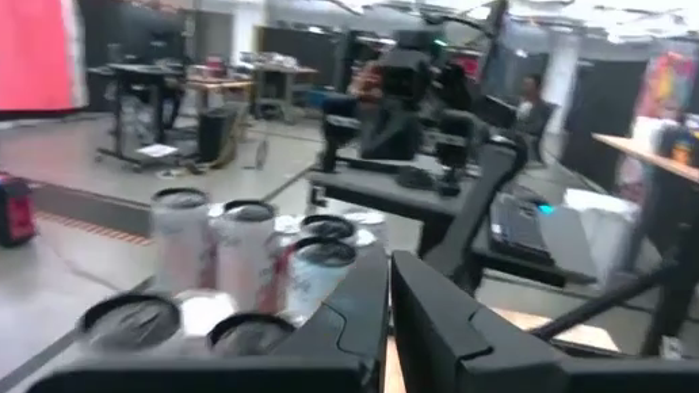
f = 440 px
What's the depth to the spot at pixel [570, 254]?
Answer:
1.128 metres
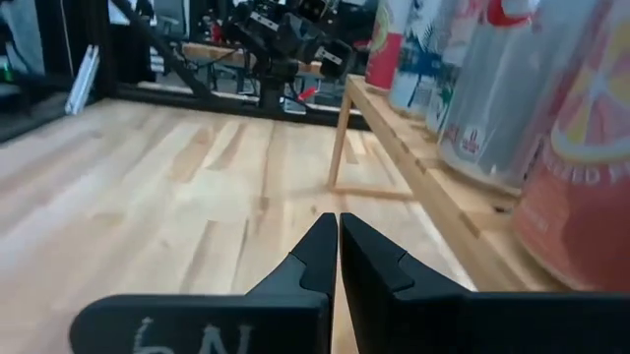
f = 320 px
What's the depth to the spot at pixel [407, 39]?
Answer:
0.269 metres
